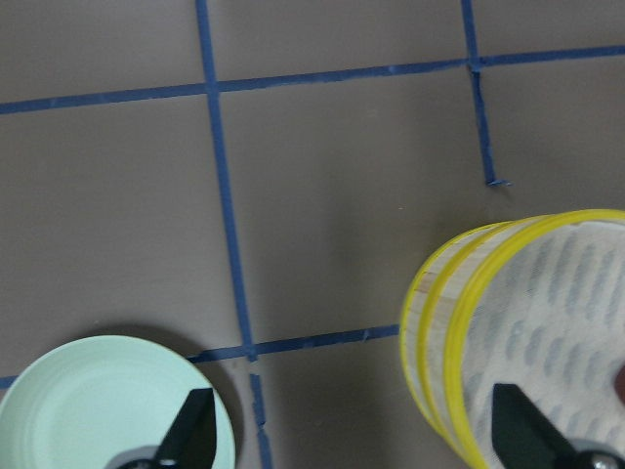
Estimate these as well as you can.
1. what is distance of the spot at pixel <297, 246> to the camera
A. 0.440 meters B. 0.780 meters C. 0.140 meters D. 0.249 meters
A
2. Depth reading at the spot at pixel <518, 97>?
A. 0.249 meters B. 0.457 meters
B
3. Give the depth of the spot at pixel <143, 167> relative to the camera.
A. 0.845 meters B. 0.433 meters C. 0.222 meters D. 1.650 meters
B
